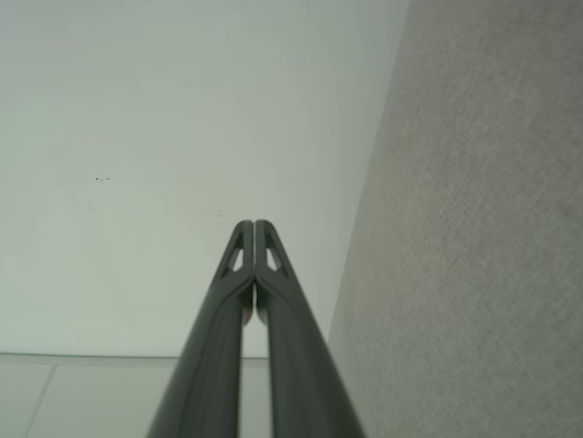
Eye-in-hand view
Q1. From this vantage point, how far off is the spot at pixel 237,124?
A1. 59.0 cm.

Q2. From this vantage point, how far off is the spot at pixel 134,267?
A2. 79.8 cm.

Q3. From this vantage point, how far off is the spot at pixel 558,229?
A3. 16.1 cm.

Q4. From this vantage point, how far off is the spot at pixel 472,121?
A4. 21.7 cm.

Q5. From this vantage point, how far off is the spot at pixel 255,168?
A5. 65.2 cm.

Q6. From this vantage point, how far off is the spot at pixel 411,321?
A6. 29.7 cm.

